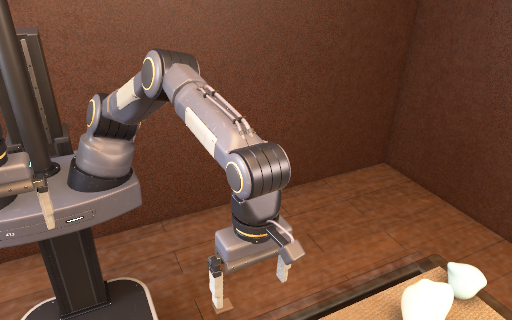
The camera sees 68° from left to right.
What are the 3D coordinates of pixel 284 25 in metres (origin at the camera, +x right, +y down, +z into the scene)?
(0.158, -0.746, 2.093)

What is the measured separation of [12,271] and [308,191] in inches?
70.78

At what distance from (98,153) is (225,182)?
58.17 inches

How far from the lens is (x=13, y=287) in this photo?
1841mm

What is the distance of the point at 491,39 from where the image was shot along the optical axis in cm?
208.9

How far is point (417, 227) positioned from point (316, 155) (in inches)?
31.32

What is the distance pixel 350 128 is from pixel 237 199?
2298 mm

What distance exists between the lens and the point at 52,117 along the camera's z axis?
1078mm

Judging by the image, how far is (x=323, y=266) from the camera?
2.016 m

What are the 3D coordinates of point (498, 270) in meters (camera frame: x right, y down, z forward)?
(1.300, 0.592, 2.023)

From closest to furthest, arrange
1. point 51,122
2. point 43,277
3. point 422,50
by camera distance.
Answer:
point 51,122, point 43,277, point 422,50

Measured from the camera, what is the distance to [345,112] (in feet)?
8.514

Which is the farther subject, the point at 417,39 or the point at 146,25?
the point at 417,39

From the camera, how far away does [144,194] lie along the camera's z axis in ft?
7.135

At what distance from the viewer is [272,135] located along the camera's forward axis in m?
2.400

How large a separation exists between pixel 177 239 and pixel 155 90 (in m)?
1.632

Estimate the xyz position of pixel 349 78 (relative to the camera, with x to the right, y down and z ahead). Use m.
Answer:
(0.613, -0.534, 2.475)

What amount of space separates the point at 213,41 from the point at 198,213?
1.058 meters

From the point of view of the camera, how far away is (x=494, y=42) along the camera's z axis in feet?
6.815

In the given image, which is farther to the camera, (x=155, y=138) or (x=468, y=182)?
(x=468, y=182)

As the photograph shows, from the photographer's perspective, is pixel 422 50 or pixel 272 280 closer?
pixel 272 280

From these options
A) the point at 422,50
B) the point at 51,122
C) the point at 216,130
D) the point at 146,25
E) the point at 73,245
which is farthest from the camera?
the point at 422,50

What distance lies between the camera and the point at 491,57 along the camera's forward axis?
2.108 m
